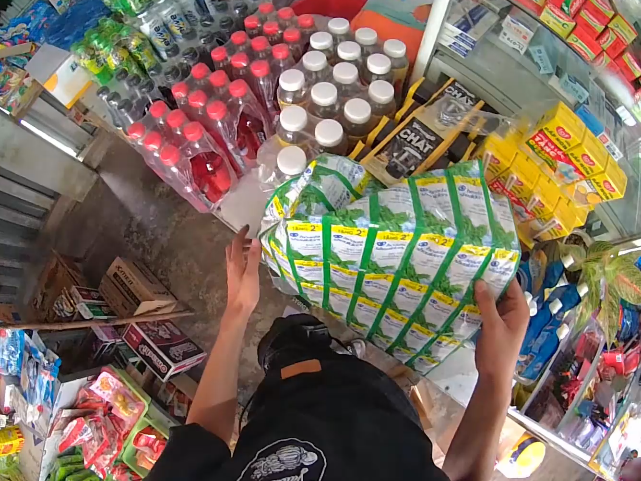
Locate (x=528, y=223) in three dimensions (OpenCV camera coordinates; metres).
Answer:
(0.369, -0.037, 0.430)

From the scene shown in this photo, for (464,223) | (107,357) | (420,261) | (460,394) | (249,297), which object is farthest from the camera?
(107,357)

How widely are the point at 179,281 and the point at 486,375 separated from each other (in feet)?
5.34

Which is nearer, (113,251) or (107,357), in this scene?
(107,357)

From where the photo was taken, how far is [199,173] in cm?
48.5

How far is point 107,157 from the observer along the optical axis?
177.2 centimetres

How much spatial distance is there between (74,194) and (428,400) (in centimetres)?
264.9

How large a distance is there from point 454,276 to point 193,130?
0.43m

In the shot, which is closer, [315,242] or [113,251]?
[315,242]

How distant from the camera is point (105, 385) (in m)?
0.82

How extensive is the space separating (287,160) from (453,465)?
526 mm

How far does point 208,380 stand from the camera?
40.8cm

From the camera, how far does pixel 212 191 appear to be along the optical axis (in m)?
0.55

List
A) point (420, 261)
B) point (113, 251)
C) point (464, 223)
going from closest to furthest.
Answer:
1. point (464, 223)
2. point (420, 261)
3. point (113, 251)

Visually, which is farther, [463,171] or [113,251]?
[113,251]

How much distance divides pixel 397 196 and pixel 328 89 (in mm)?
224

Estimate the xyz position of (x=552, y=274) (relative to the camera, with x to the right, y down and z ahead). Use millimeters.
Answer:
(414, 49, 402)

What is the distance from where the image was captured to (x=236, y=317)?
1.477 feet

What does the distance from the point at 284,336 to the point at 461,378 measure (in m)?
0.42

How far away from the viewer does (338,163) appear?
383 mm

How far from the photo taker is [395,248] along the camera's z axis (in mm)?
319

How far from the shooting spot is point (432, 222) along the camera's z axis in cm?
28.7

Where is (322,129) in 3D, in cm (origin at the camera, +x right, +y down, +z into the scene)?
(0.4, -16.2, 41.0)
